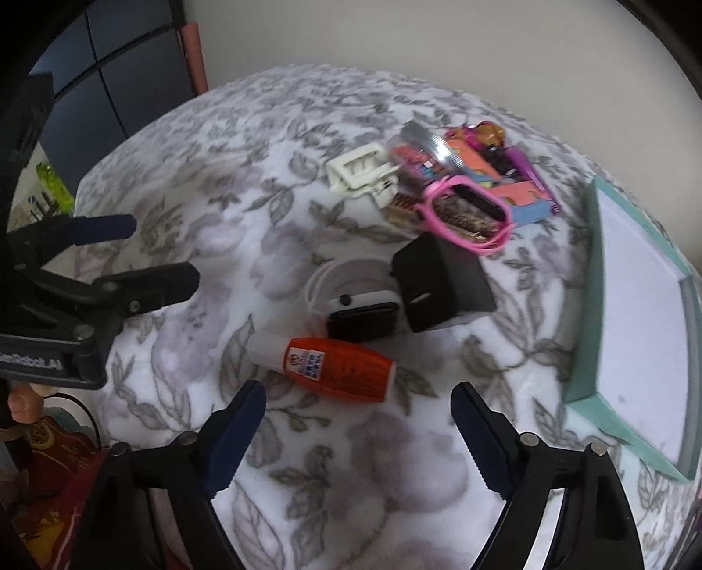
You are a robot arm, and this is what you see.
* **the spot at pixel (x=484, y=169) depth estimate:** 199 millimetres.
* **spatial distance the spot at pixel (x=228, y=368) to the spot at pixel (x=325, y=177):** 176 millimetres.
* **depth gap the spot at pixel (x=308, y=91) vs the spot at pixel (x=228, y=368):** 221 millimetres.
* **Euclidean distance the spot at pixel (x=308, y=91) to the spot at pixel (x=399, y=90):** 161 millimetres.
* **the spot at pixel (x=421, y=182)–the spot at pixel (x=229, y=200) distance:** 166 millimetres.
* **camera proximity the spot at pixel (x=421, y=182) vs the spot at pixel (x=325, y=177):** The spot at pixel (x=421, y=182).
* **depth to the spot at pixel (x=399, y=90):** 357 millimetres.
